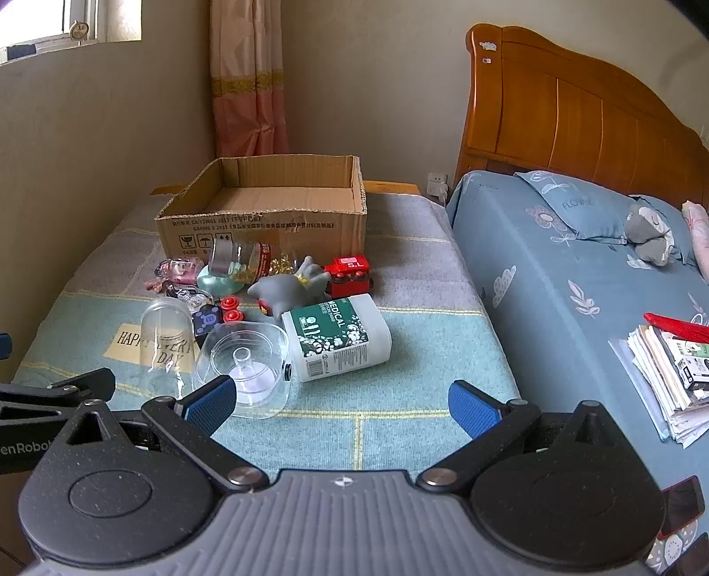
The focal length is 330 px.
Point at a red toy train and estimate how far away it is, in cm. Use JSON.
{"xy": [349, 275], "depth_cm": 35.9}
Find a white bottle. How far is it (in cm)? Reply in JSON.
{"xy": [339, 339], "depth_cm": 27.0}
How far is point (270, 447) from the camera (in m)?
0.24
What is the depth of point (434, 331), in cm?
33.8
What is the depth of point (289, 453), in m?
0.23
